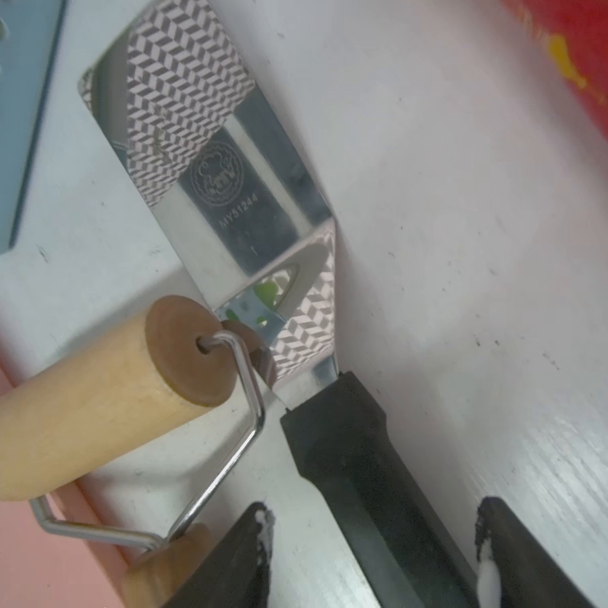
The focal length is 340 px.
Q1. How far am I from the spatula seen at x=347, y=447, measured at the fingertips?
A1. 16 mm

